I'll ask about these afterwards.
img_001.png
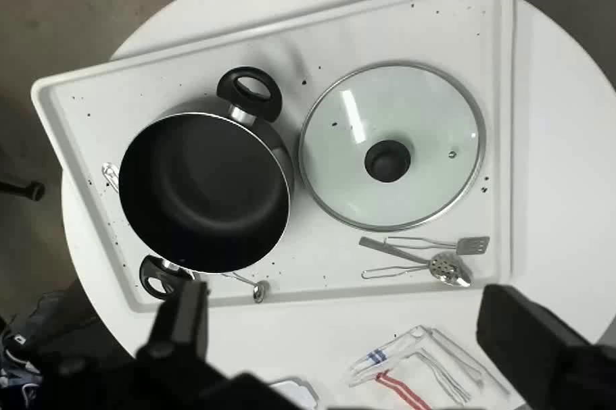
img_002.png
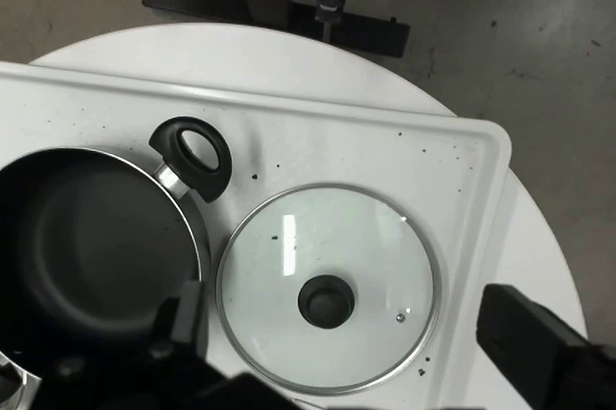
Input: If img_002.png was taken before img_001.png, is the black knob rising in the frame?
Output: Yes.
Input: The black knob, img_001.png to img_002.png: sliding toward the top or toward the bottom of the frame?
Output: Toward the bottom.
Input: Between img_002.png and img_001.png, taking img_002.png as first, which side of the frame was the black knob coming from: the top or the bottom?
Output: The bottom.
